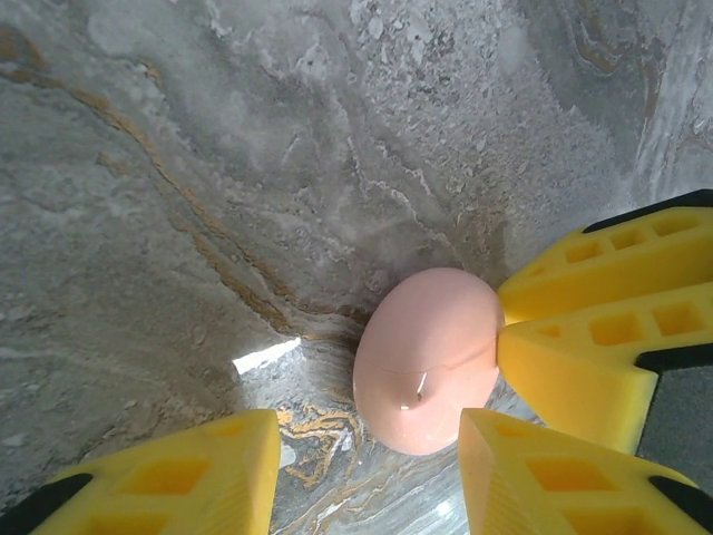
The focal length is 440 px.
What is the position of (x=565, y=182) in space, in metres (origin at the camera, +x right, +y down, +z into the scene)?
(0.072, -0.031, 0.155)

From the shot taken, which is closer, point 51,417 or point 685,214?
point 51,417

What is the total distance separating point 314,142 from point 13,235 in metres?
0.054

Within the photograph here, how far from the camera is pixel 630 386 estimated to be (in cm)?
8.5

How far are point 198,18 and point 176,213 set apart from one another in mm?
33

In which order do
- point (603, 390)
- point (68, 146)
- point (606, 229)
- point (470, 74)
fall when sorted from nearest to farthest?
1. point (68, 146)
2. point (603, 390)
3. point (470, 74)
4. point (606, 229)

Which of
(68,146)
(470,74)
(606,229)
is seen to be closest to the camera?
(68,146)

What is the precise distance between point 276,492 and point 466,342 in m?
0.062

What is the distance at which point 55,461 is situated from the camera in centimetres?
7.7

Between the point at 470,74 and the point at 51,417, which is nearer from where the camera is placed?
the point at 51,417

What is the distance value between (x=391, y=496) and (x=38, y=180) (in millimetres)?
132

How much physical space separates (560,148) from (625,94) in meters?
0.044

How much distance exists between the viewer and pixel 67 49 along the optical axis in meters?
0.063

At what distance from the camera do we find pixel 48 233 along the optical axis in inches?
2.65

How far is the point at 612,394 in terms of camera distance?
8.8 cm

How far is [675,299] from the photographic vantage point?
0.096m

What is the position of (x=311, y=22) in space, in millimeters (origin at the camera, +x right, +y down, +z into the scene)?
(-10, -47, 83)

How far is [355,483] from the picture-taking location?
13.0 centimetres

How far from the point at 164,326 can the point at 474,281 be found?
0.075 meters

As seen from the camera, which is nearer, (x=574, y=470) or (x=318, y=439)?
(x=574, y=470)

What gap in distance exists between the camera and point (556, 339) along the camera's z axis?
0.103 metres

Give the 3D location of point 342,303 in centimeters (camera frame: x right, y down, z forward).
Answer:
(-0.5, 0.9, 10.8)

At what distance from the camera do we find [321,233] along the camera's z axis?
0.098 m
